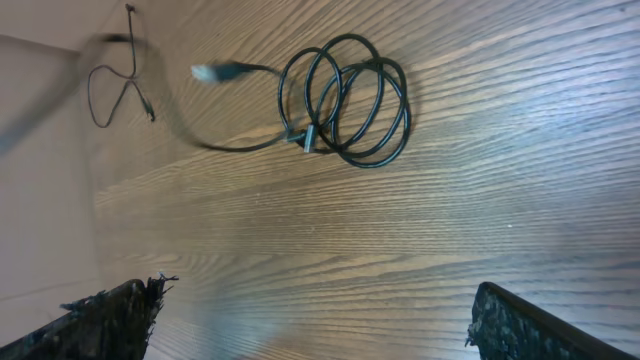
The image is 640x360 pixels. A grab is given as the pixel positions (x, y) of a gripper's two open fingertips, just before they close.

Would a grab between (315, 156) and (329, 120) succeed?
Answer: Yes

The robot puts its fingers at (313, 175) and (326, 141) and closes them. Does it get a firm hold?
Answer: No

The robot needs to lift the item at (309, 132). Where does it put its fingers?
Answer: [[318, 108], [325, 169]]

